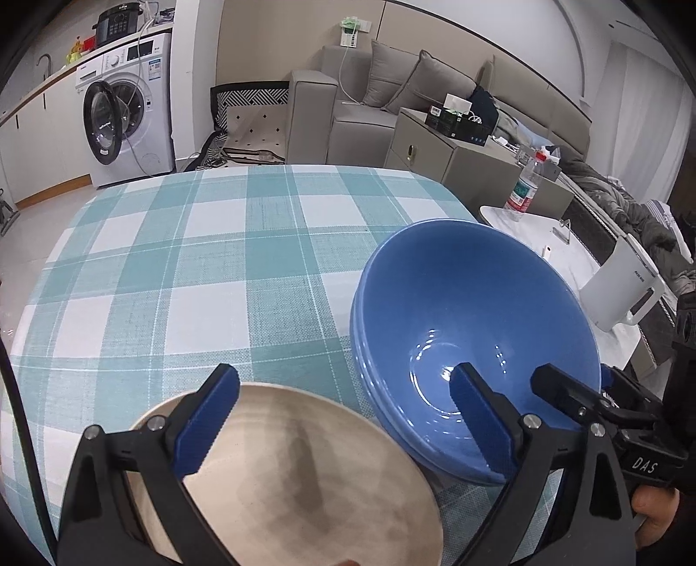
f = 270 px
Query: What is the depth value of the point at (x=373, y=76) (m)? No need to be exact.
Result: 1.23 m
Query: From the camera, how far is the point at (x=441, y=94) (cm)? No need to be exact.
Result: 112 cm
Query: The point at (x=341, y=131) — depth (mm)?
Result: 1057 mm
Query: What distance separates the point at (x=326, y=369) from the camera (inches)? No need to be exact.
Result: 8 in
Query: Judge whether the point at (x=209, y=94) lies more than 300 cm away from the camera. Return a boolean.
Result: False
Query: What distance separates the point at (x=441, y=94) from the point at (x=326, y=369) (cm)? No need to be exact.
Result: 156 cm
